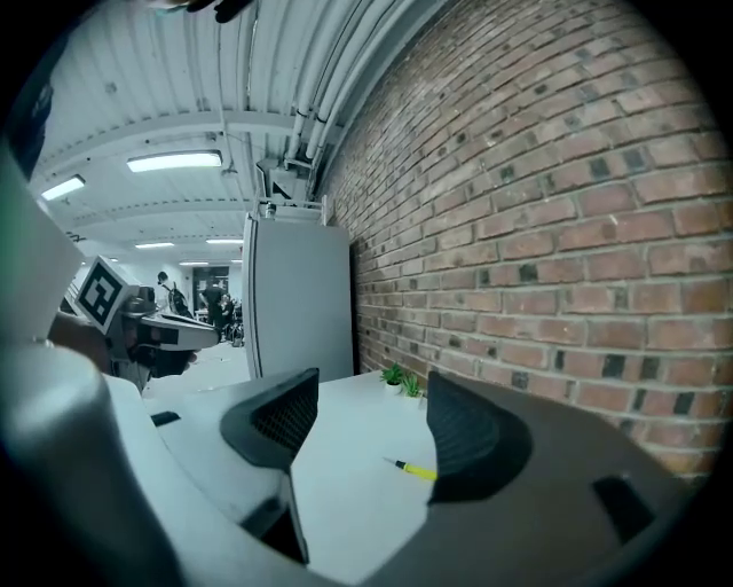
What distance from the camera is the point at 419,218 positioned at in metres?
0.554

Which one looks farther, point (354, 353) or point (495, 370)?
point (354, 353)

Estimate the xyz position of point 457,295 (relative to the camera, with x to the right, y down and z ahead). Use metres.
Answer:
(0.242, 0.012, 0.441)

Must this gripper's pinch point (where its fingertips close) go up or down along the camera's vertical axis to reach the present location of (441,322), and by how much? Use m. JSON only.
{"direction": "down", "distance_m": 0.043}

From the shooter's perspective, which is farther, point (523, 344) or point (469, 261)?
point (469, 261)

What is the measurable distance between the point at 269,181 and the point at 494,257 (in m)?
2.455

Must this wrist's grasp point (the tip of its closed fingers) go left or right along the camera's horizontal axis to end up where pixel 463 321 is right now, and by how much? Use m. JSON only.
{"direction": "right", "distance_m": 0.259}

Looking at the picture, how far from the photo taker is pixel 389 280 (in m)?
0.724

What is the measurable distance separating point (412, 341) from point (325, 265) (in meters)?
0.564

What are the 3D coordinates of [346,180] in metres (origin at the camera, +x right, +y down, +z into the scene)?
(-0.166, -0.821, 1.159)

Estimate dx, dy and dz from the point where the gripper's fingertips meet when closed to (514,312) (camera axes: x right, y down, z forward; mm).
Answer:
(321, -6, 200)

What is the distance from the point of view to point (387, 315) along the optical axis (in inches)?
29.26

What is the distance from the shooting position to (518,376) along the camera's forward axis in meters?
0.286

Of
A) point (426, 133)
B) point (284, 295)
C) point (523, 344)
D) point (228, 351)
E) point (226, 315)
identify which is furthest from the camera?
point (226, 315)

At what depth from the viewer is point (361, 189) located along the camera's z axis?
3.083ft

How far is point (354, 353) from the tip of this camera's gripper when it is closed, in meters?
1.054

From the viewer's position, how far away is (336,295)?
0.899 metres

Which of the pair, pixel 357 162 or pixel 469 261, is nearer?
pixel 469 261

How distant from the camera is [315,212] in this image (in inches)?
56.68

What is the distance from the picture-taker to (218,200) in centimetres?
229.2

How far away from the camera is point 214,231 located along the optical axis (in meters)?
3.122

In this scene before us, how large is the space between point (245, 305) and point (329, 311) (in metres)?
0.402

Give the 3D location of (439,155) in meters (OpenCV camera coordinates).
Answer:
(0.224, -0.431, 0.446)

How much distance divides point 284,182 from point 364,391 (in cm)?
233.7

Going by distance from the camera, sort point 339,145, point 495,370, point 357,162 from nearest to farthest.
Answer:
point 495,370, point 357,162, point 339,145

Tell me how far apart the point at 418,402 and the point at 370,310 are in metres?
0.505

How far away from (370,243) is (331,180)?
3.735 ft
